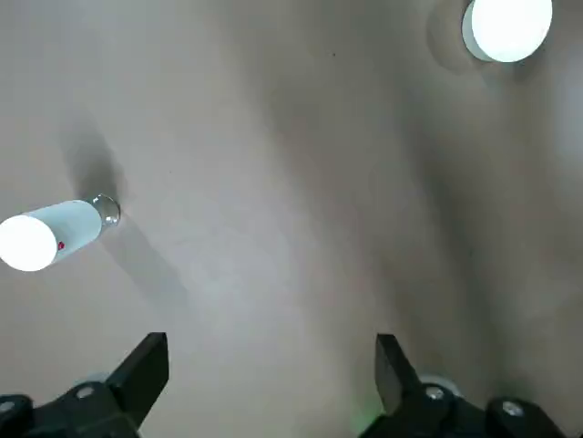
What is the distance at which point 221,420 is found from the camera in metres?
0.624

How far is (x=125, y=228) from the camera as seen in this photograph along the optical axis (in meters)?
0.541

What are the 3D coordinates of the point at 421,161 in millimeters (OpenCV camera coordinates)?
(207, -100, 570)

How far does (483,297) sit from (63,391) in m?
0.740

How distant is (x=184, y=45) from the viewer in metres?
0.499

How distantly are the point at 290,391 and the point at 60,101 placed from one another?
0.587 metres

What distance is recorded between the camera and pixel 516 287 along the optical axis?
0.635 metres

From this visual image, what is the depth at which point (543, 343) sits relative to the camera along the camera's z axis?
0.664 metres

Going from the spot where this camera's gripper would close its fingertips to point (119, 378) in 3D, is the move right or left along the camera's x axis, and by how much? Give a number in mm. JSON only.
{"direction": "left", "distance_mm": 45}

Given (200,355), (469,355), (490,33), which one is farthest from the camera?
(469,355)

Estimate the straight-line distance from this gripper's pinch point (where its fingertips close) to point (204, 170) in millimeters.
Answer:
422

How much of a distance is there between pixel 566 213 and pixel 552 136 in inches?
5.53

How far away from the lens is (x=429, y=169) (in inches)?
22.58

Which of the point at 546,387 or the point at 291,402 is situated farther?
the point at 546,387

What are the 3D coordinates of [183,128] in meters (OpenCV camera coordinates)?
(-0.162, -0.141, 0.521)

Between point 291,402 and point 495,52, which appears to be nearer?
point 495,52

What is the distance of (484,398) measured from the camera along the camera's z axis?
2.209ft

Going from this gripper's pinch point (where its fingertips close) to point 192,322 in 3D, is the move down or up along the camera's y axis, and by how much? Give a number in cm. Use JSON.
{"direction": "down", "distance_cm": 11.2}

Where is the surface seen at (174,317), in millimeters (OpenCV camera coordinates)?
(-194, 152, 578)

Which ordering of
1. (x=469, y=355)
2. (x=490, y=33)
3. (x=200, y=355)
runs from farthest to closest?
1. (x=469, y=355)
2. (x=200, y=355)
3. (x=490, y=33)

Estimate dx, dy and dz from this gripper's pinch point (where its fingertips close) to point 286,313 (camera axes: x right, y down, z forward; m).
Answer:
(-0.003, 0.100, 0.441)

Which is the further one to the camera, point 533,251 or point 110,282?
point 533,251

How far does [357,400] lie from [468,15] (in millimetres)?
652

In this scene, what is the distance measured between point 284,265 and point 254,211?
101mm

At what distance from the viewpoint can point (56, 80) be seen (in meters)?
0.490

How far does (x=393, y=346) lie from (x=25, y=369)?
2.201 feet

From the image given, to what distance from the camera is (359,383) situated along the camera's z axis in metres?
0.639
